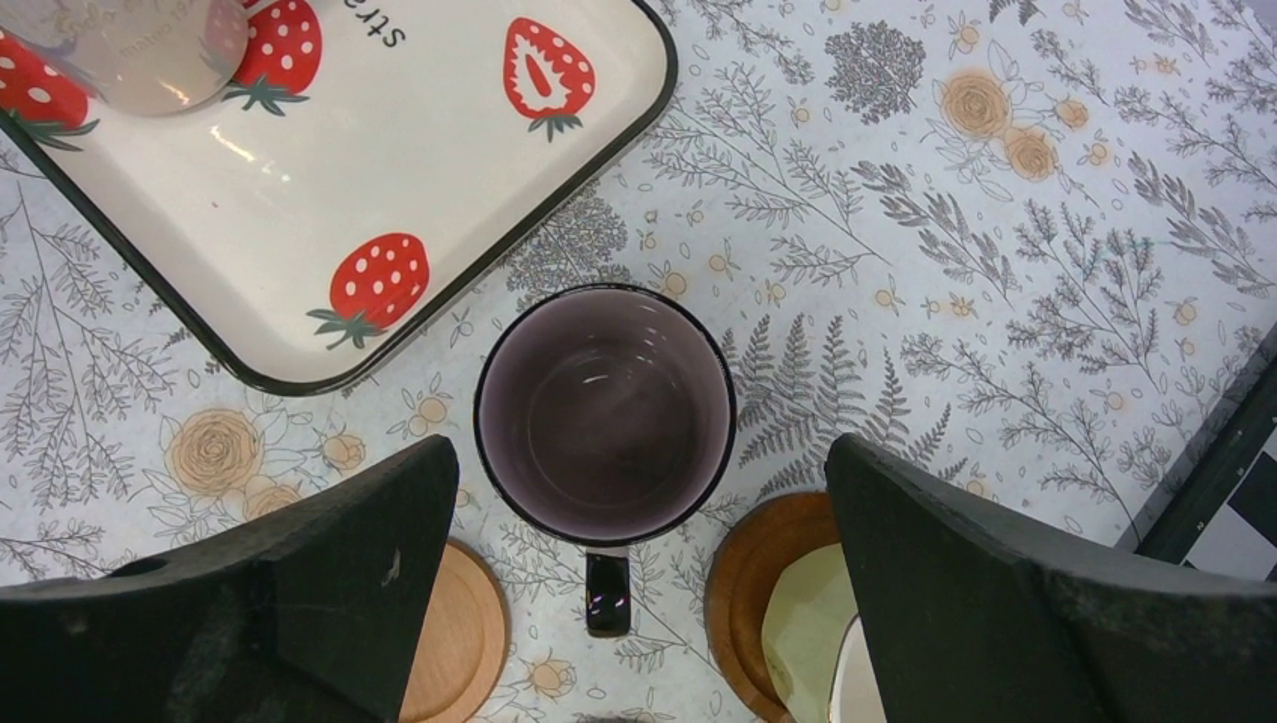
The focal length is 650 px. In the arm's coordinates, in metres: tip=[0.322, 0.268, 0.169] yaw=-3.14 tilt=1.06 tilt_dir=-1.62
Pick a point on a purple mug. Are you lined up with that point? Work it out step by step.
Purple mug: pixel (604, 399)
Where the gripper would land if lowered straight down: (617, 469)
Offset right in the image ≈ -0.006 m
Offset up in the image ≈ 0.033 m
Image right, in the arm's axes = (cos(yaw), sin(yaw)) = (cos(-3.14), sin(-3.14)) = (-1.000, -0.002)
Image up, in the arm's axes = (-sin(yaw), cos(yaw)) = (0.002, -1.000)
Move = offset right * image right + offset up * image up = -0.006 * (-1.000, -0.002) + 0.033 * (0.002, -1.000) = (0.006, -0.033) m
Target = tip + move = (0.322, 0.268) + (0.006, -0.033) = (0.328, 0.235) m
Length of the move = sqrt(0.006^2 + (-0.033)^2) = 0.034 m
Lined up (within 0.02 m)? 0.034 >= 0.02, so no
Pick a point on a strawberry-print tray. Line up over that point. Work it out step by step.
Strawberry-print tray: pixel (312, 204)
Where the gripper would land if lowered straight down: (617, 469)
Offset right in the image ≈ -0.148 m
Offset up in the image ≈ 0.127 m
Image right, in the arm's axes = (cos(yaw), sin(yaw)) = (cos(-3.14), sin(-3.14)) = (-1.000, -0.002)
Image up, in the arm's axes = (-sin(yaw), cos(yaw)) = (0.002, -1.000)
Move = offset right * image right + offset up * image up = -0.148 * (-1.000, -0.002) + 0.127 * (0.002, -1.000) = (0.148, -0.127) m
Target = tip + move = (0.322, 0.268) + (0.148, -0.127) = (0.470, 0.141) m
Length of the move = sqrt(0.148^2 + (-0.127)^2) = 0.195 m
Lined up to begin with (within 0.02 m)? 0.195 >= 0.02, so no
